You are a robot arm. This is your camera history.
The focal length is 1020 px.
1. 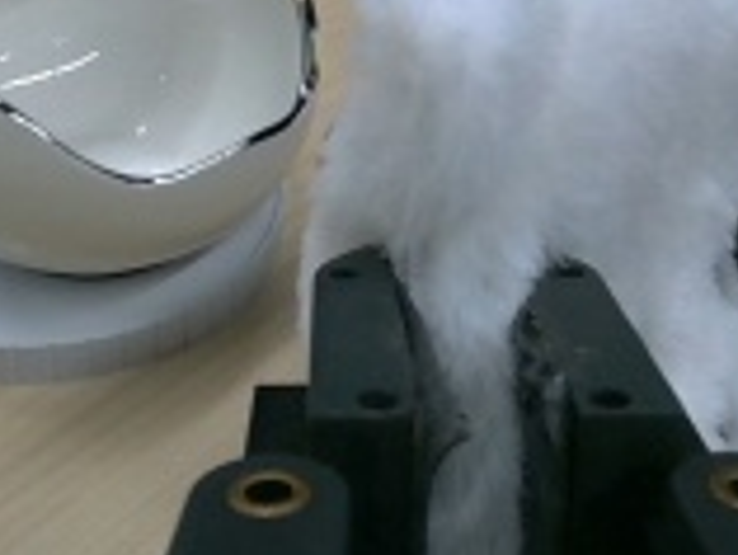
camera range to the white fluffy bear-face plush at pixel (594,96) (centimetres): 12.2
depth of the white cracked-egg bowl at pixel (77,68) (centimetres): 33.2
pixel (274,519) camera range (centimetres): 7.0
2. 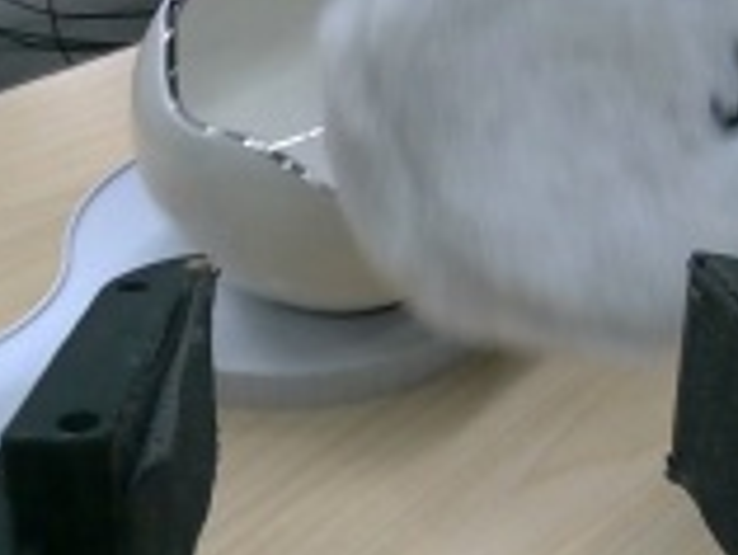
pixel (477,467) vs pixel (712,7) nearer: pixel (712,7)
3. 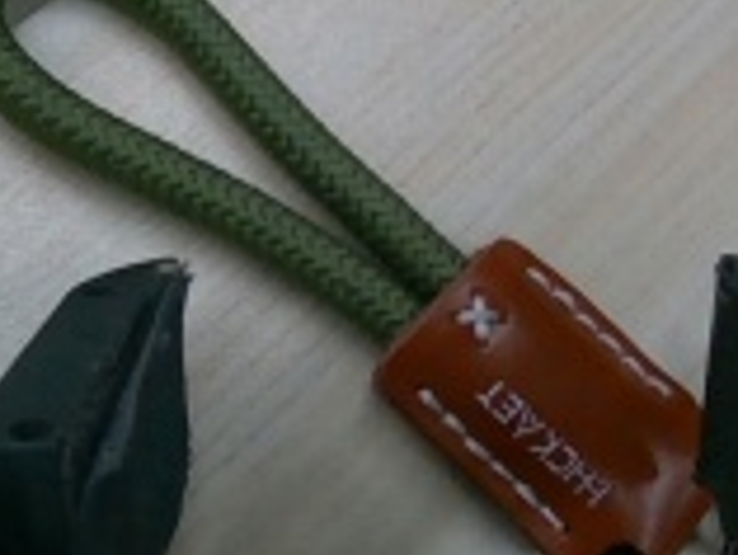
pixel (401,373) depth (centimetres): 11.5
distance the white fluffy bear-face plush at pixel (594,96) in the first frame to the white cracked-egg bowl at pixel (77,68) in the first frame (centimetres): 24.8
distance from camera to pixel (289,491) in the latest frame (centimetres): 11.6
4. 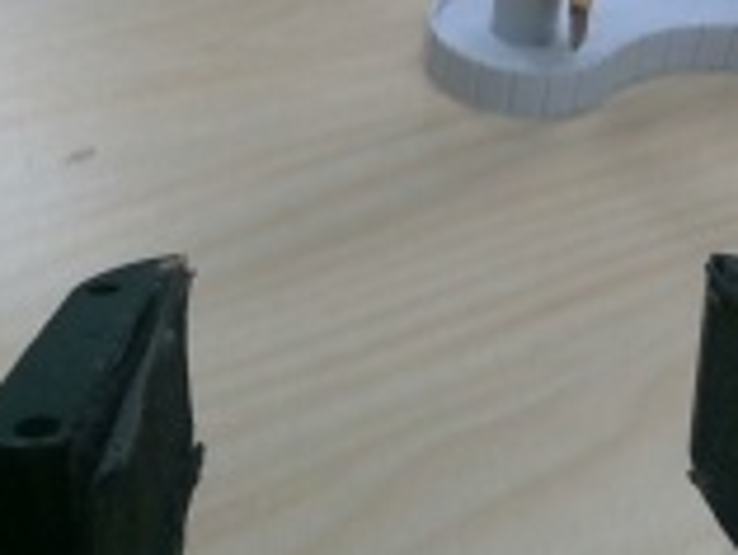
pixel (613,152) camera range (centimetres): 28.1
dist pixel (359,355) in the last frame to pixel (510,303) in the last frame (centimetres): 3.9
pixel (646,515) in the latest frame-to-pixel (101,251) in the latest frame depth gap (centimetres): 4.6
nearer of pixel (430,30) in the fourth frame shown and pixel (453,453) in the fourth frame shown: pixel (453,453) in the fourth frame shown
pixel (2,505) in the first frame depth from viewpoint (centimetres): 26.2
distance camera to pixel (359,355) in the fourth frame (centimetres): 22.3
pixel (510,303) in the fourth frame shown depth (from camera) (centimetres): 23.7
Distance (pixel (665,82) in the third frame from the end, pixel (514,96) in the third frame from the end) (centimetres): 3.0
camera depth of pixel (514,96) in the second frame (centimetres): 16.9
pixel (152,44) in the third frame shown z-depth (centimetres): 12.4
